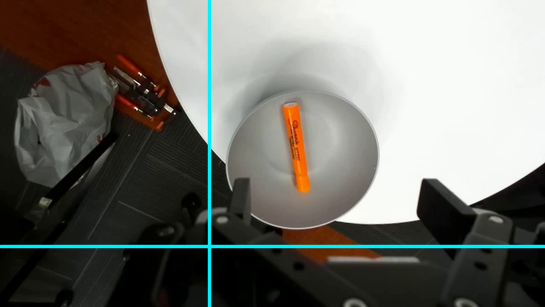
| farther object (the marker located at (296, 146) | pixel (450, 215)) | the marker located at (296, 146) |
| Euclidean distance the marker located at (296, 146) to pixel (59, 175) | 897 millimeters |
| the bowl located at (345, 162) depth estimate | 407 millimeters |
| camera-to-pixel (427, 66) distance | 383 millimeters |
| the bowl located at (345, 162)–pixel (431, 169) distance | 142 millimeters |
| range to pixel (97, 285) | 1406 millimeters |
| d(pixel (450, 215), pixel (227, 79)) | 287 millimeters |
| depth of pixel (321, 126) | 398 millimeters |
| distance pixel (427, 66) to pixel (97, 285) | 1583 millimeters |
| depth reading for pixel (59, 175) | 960 millimeters |
